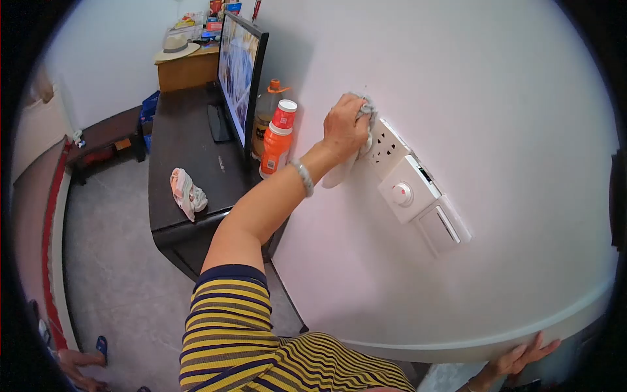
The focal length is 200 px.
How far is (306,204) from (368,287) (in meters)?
0.33

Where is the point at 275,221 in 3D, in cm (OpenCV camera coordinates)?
(-6.4, 3.3, 28.5)

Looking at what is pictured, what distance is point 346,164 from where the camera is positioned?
398 millimetres

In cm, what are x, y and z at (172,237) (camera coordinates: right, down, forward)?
(-45.0, 12.0, 49.0)

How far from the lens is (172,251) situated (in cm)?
50.2

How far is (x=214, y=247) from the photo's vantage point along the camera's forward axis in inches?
9.20

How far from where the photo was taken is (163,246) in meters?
0.49

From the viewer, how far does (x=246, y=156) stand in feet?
2.09

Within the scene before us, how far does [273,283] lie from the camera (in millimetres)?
1264

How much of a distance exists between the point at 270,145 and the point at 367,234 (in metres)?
0.40

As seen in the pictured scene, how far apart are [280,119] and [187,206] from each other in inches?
14.93

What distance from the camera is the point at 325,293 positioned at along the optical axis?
709 millimetres

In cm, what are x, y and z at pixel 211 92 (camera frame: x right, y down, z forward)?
(-62.6, -61.4, 92.2)

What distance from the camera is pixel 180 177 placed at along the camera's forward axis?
1.768ft

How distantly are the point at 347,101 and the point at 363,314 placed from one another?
576 millimetres

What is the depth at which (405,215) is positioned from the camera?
1.055 feet

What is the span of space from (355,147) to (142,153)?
1.66m
